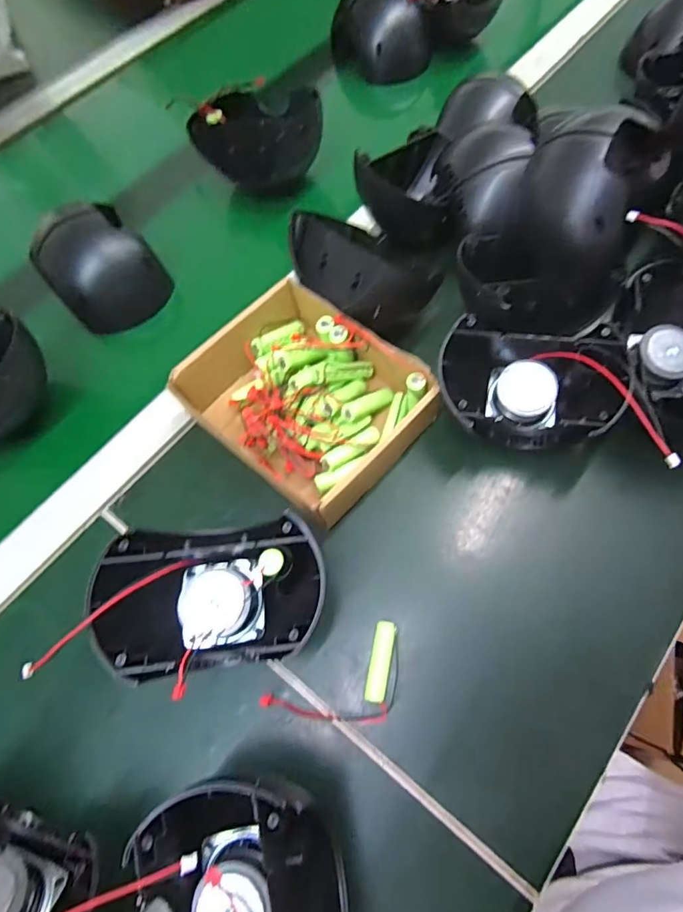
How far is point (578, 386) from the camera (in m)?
0.334
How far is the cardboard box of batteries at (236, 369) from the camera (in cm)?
37.8
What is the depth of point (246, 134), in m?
0.445
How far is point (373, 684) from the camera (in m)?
0.311
